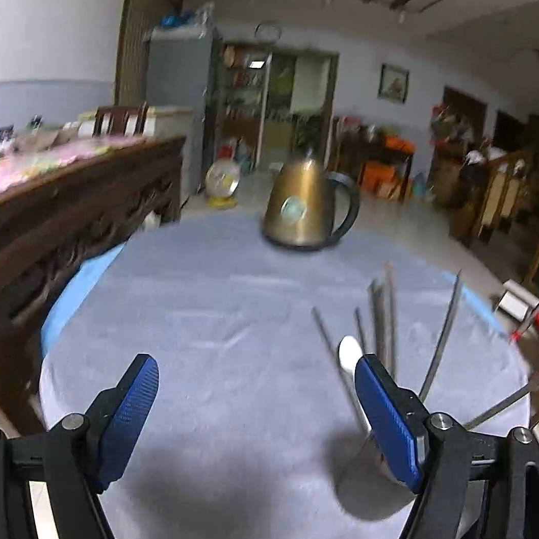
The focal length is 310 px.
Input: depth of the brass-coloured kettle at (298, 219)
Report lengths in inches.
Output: Somewhere near 25.5 in.
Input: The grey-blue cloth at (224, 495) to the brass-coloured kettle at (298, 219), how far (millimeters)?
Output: They're about 537 mm apart.
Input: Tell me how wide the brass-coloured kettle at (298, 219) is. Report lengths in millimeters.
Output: Approximately 199 mm.
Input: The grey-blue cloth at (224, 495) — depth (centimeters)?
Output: 23.2 cm, roughly.
